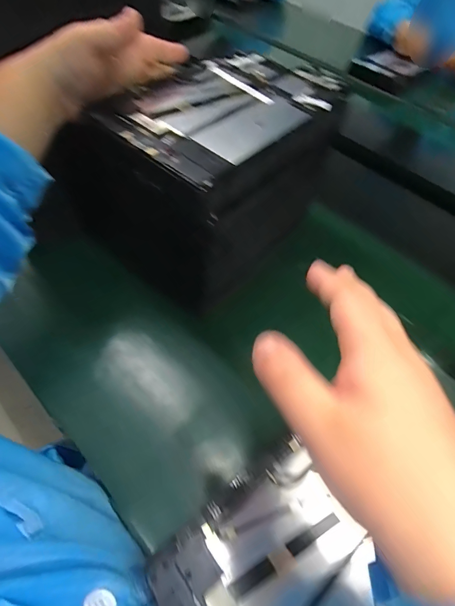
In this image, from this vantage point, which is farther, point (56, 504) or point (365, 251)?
point (365, 251)

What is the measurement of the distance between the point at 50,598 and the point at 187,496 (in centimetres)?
16.2

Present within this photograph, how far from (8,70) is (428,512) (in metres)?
0.379

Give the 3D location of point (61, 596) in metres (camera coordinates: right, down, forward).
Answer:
(-0.093, 0.164, 0.183)

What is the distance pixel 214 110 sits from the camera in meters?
0.313

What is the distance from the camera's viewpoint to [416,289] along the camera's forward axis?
0.511 m

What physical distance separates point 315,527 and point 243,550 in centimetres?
5.7

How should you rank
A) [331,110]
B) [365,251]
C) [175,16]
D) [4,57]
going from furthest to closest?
[175,16] → [365,251] → [331,110] → [4,57]

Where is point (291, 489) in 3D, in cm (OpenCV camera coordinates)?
(5.0, 14.9, 26.1)

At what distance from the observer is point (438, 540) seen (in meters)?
0.100

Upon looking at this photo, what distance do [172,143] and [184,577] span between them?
32.3cm

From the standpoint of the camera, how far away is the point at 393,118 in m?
1.105

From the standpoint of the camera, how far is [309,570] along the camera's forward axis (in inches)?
9.21

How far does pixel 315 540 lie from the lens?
0.800ft

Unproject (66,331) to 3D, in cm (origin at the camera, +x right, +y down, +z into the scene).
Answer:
(-21.7, 3.8, 44.1)

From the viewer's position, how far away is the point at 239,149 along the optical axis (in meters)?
0.325

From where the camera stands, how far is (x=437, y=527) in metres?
0.102

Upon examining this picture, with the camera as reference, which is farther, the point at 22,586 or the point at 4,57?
the point at 4,57

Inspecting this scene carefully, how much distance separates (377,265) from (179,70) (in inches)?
15.00

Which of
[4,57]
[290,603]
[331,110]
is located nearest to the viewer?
[290,603]

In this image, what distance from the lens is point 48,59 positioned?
27.8 centimetres

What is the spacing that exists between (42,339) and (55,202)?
187mm

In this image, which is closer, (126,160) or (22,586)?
(22,586)
